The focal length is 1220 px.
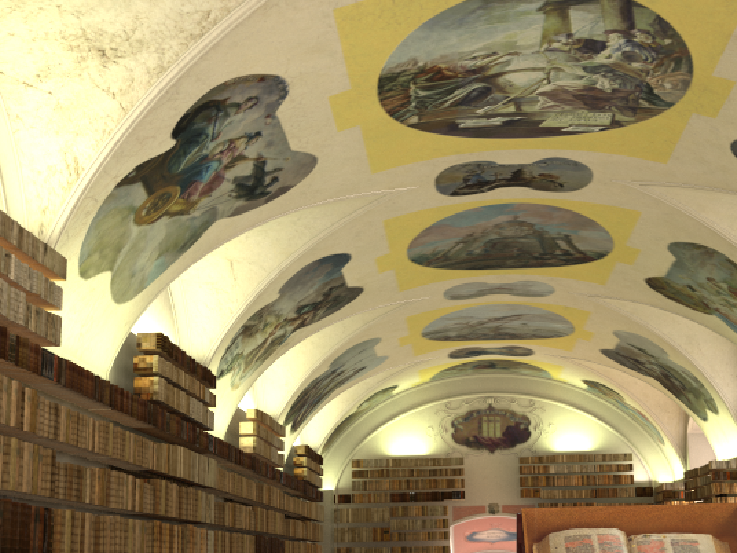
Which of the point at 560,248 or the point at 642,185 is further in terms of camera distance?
the point at 560,248

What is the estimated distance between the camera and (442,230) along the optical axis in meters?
21.4

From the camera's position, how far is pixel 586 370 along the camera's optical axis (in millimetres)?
34499

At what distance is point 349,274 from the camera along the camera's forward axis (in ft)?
73.5

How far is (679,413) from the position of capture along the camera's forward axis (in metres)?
34.9

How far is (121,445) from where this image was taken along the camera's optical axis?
47.6ft

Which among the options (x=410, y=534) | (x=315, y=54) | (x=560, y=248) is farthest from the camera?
(x=410, y=534)

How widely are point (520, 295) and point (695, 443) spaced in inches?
427

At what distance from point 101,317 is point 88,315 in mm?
410

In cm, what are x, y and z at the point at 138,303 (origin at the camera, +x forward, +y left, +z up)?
(1606, 301, -35)

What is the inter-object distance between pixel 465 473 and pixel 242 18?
27013mm

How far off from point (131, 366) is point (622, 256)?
9638 mm

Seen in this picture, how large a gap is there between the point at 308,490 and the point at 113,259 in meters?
18.4

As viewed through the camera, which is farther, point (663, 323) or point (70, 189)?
point (663, 323)

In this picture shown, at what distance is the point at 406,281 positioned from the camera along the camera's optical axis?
2446 centimetres

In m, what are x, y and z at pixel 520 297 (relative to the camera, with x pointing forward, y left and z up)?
(27.22, -3.41, -0.48)

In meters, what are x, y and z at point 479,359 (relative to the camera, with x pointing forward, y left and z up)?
(35.40, -3.23, -2.43)

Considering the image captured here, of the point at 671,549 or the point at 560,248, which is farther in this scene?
the point at 560,248

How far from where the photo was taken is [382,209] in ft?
63.7

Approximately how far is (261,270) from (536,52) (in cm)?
721

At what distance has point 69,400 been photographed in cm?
1361

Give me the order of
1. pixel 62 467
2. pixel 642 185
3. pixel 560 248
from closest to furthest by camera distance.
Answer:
pixel 62 467 < pixel 642 185 < pixel 560 248

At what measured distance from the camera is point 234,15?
11.8 metres
